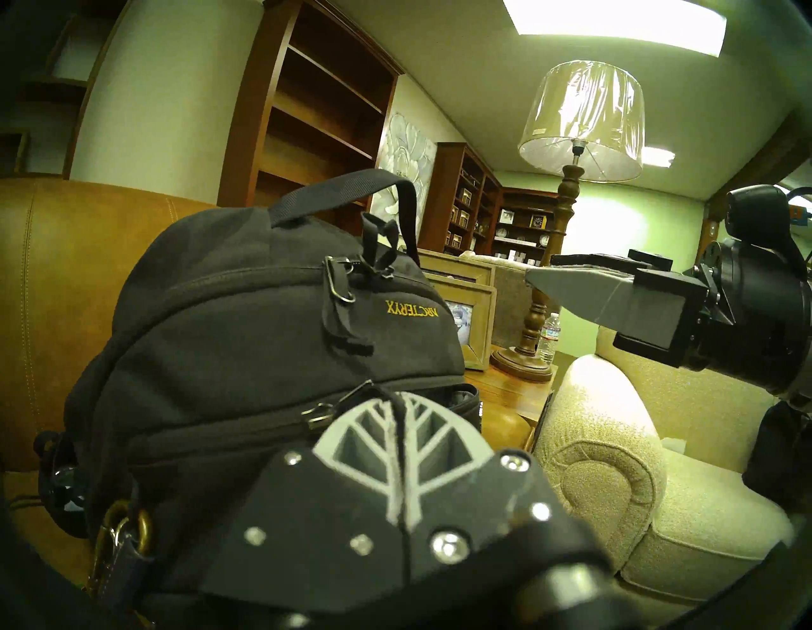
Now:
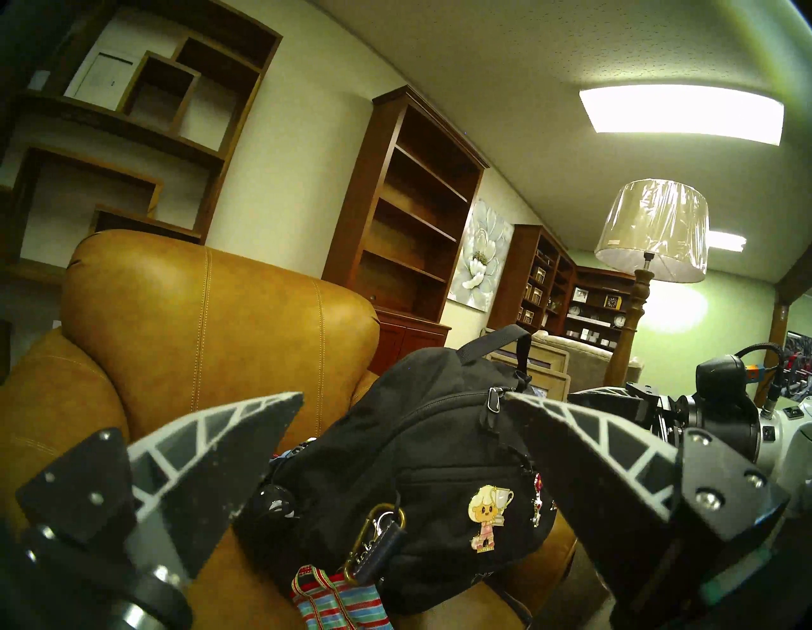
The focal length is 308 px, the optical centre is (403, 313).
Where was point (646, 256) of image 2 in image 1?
[575, 150]
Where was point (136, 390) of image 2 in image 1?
out of view
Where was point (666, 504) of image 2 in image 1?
on the gripper
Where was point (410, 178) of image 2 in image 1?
[315, 88]
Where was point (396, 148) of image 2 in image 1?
[290, 49]
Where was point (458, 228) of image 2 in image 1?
[374, 144]
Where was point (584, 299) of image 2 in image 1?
[510, 220]
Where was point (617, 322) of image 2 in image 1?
[542, 241]
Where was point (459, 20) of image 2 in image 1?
out of view
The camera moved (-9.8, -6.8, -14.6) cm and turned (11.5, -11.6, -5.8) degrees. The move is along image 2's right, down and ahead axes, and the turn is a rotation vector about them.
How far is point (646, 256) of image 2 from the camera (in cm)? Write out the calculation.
Same point in image 1: (575, 150)
Lens distortion: too large to triangulate
Depth by eye ≈ 96.5 cm
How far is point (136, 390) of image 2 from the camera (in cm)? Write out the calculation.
Same point in image 1: out of view, so can't triangulate
Depth by eye ≈ 49.7 cm
